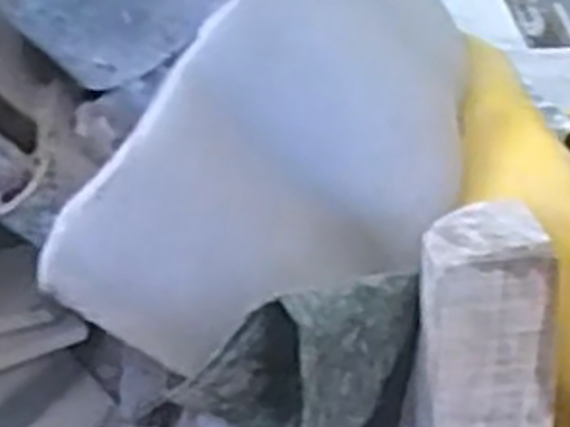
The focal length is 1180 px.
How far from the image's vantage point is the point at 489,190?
67.4 centimetres

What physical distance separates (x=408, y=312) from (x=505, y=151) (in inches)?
4.47

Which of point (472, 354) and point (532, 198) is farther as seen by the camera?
point (532, 198)

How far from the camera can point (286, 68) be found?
581mm

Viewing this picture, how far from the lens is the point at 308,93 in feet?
1.93

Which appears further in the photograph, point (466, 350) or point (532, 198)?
point (532, 198)

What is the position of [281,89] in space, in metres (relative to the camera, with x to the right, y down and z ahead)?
(-0.002, -0.061, 0.582)

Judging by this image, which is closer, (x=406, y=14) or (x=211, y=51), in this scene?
(x=211, y=51)

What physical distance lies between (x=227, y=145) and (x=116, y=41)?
7.8 centimetres

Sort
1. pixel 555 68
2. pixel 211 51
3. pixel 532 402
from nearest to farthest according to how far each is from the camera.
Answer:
pixel 211 51, pixel 532 402, pixel 555 68

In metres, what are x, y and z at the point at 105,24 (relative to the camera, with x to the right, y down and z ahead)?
(-0.088, -0.092, 0.580)

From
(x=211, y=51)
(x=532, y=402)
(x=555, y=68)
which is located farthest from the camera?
(x=555, y=68)

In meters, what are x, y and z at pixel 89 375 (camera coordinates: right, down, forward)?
(-0.135, 0.112, 0.817)

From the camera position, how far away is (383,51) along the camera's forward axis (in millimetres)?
613

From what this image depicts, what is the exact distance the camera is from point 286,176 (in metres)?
0.60

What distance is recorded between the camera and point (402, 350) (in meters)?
0.65

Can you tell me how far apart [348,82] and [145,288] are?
5.72 inches

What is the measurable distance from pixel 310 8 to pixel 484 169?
0.510 feet

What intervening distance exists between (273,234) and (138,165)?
3.22 inches

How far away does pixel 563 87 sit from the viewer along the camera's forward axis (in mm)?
942

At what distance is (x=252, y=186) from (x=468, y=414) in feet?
0.55

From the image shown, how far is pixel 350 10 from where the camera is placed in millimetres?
601

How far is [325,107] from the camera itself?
59.4 centimetres
